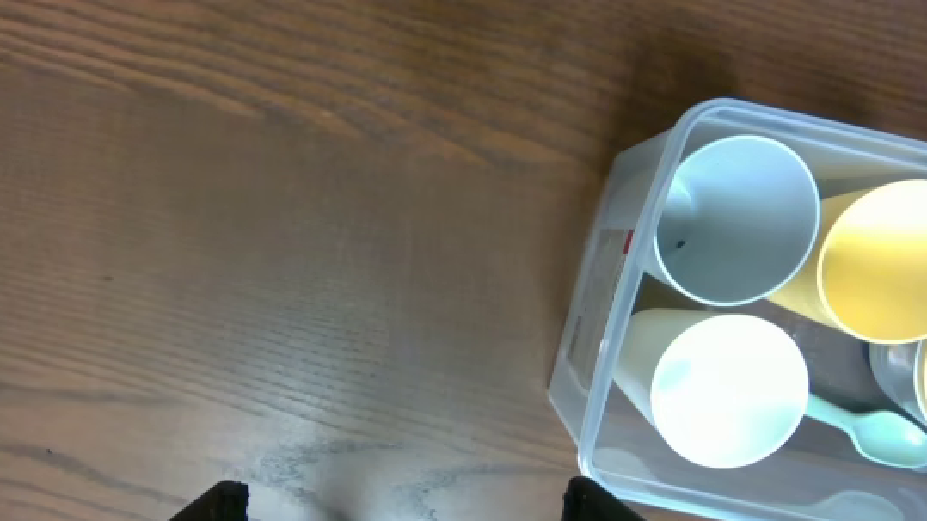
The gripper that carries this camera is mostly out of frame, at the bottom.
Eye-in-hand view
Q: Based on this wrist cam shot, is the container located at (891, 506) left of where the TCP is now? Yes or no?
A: no
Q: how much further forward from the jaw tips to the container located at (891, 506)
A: 201 millimeters
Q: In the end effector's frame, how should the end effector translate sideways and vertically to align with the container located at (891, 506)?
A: right by 330 millimeters; down by 205 millimeters
